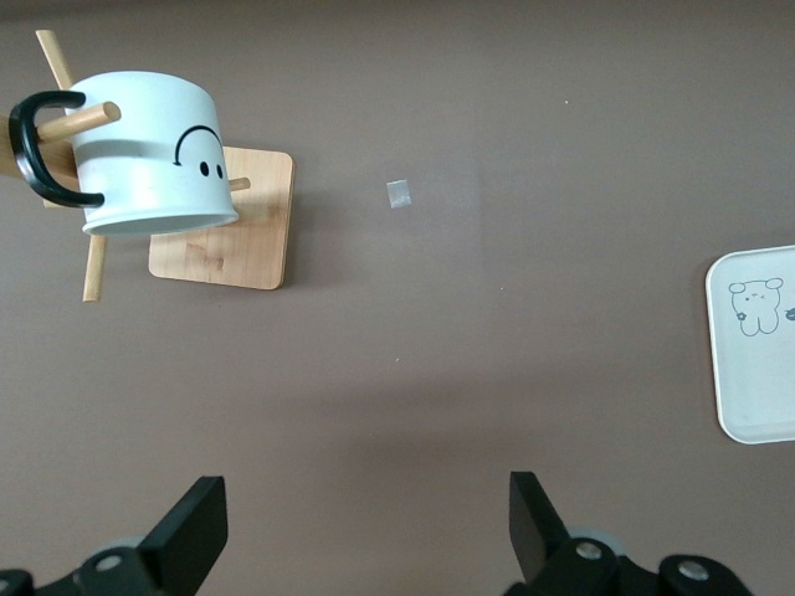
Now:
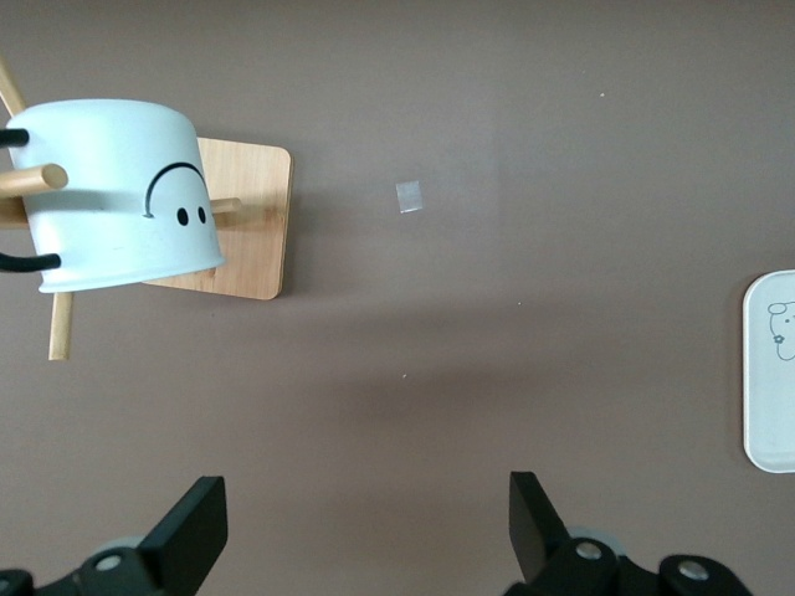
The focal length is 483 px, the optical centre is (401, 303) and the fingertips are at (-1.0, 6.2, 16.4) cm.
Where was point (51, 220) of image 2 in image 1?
[98, 165]
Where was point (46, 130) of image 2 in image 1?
[99, 93]
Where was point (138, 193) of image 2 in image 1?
[169, 144]
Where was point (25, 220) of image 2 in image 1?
[74, 172]
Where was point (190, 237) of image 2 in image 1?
[210, 187]
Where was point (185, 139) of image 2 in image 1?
[208, 109]
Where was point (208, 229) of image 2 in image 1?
[224, 184]
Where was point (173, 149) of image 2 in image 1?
[198, 115]
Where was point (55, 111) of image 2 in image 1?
[106, 78]
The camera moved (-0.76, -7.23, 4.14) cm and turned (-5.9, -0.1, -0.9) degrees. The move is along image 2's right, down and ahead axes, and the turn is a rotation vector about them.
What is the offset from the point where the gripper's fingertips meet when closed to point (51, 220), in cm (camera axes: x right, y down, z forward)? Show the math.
In image 1: (98, 165)
Lens distortion: small
Corrected for the turn = (98, 165) rotated by (5.9, 0.1, 0.9) degrees = (91, 105)
Disparity in y = 105 - 220 = -115 px
Pixels from centre = 105 - 303 = -198 px
Depth = (focal length * move down - pixels from centre * move ahead) / disparity = (483 * (-7.23) - (-198) * 4.14) / (-115) = (-3492.09 - (-819.72)) / (-115) = -2672.37 / (-115) = 23.2 cm
Right of the camera ~ -17.0 cm
Down from the camera ~ -4.0 cm
From the fingertips = (right, down, depth) - fingertips = (-17.0, -4.0, 23.2) - (-1.0, 6.2, 16.4) = (-16.0, -10.2, 6.8) cm
Is that point where the fingertips would close? no
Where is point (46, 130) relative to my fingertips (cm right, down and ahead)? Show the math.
In image 1: (99, 93)
Lens distortion: small
Corrected for the turn = (99, 93) rotated by (5.9, 0.1, 0.9) degrees = (88, 26)
Disparity in y = 26 - 130 = -104 px
Pixels from centre = 26 - 303 = -277 px
Depth = (focal length * move down - pixels from centre * move ahead) / disparity = (483 * (-7.23) - (-277) * 4.14) / (-104) = (-3492.09 - (-1146.78)) / (-104) = -2345.31 / (-104) = 22.6 cm
Right of the camera ~ -16.8 cm
Down from the camera ~ -8.1 cm
From the fingertips = (right, down, depth) - fingertips = (-16.8, -8.1, 22.6) - (-1.0, 6.2, 16.4) = (-15.8, -14.3, 6.2) cm
Is that point where the fingertips would close? no
